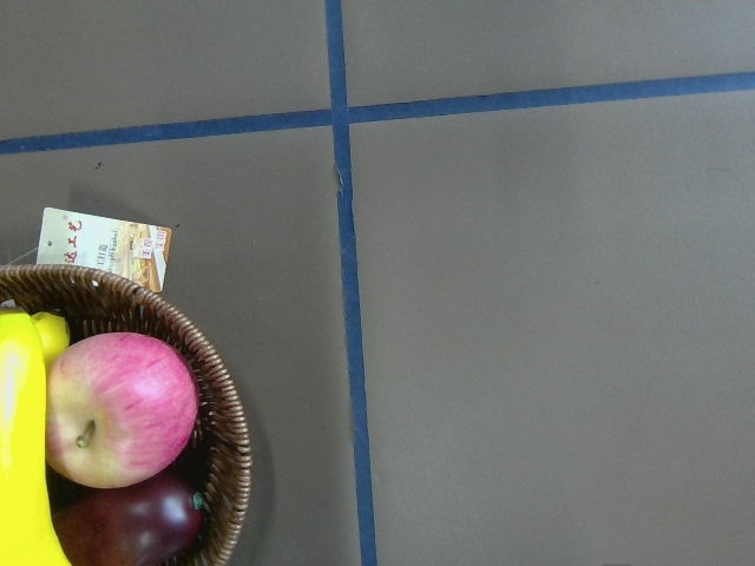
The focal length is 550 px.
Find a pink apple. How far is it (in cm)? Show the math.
Location: (122, 389)
Edge pixels: (122, 333), (122, 486)
Size in the image = 486 − 333 = 153 px
Actual size ≈ 8.0 cm
Depth = focal length × actual size ÷ size in the image = 550 × 8.0 ÷ 153 = 28.8 cm
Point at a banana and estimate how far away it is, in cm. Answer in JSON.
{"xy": [30, 543], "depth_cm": 25.3}
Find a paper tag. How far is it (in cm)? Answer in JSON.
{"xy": [124, 248], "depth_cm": 34.0}
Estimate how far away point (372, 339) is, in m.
0.345
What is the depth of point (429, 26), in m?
0.332
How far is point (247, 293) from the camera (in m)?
0.350
